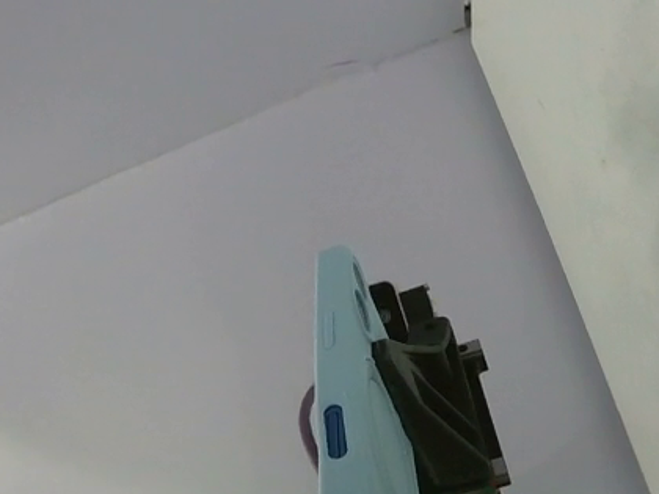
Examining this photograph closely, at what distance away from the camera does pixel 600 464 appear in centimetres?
66.0

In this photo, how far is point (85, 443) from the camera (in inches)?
30.96

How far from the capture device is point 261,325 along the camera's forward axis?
0.77 metres

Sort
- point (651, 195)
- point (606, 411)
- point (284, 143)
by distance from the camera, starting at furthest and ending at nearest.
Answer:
1. point (284, 143)
2. point (606, 411)
3. point (651, 195)

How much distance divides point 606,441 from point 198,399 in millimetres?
483

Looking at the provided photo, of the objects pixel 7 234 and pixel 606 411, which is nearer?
pixel 606 411

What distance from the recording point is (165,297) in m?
0.80

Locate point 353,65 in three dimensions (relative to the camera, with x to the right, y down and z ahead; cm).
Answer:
(3.1, -22.7, 78.5)

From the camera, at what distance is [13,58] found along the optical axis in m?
0.62

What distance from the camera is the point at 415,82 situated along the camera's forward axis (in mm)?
782

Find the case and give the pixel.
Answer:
(350, 411)

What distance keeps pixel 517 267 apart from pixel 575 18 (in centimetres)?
34.6

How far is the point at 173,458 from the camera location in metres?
0.76

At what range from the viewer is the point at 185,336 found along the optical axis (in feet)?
2.56

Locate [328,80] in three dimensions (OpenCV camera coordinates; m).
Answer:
(0.000, -0.210, 0.796)

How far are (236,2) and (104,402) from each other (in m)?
0.51

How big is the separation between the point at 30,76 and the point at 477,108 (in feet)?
1.64

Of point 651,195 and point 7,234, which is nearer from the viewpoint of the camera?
point 651,195
